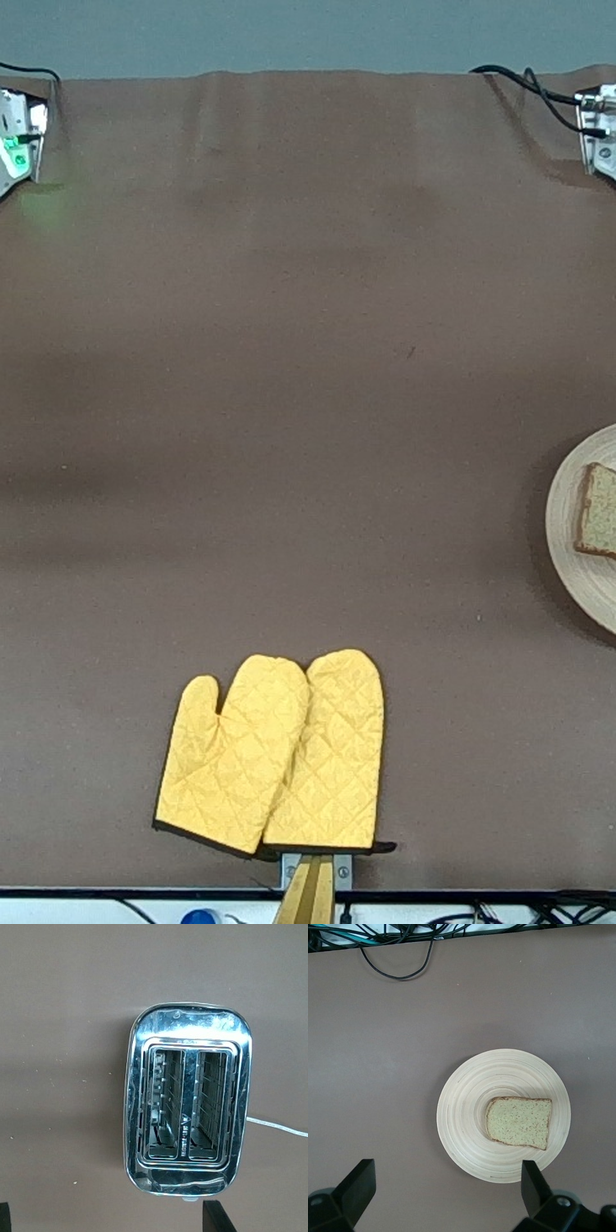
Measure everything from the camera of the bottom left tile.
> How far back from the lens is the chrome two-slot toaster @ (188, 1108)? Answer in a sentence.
The distance between the lens and the chrome two-slot toaster @ (188, 1108) is 411 millimetres.
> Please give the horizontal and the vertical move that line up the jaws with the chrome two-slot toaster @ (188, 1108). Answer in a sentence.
Lining up the fingers on the chrome two-slot toaster @ (188, 1108) means moving them 88 millimetres to the right and 6 millimetres up.
